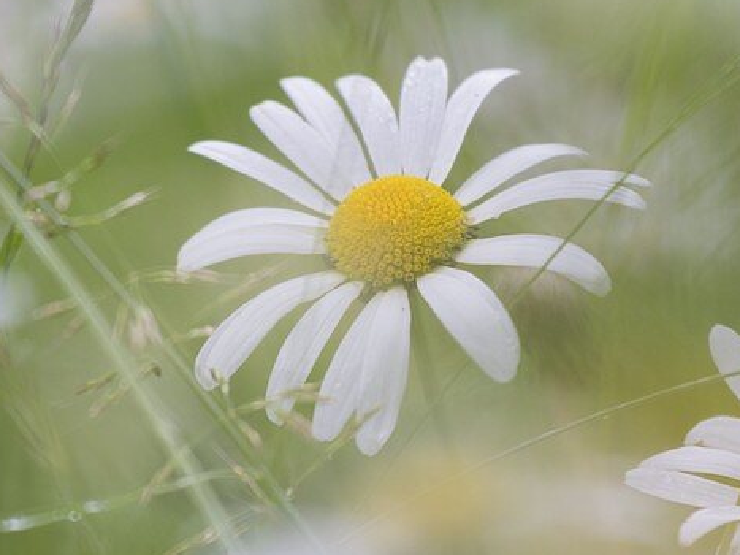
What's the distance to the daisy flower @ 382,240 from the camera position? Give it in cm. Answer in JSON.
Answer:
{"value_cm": 20}
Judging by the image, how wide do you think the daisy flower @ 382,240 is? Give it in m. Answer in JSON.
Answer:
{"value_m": 0.04}
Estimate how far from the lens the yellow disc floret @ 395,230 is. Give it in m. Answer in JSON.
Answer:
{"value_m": 0.20}
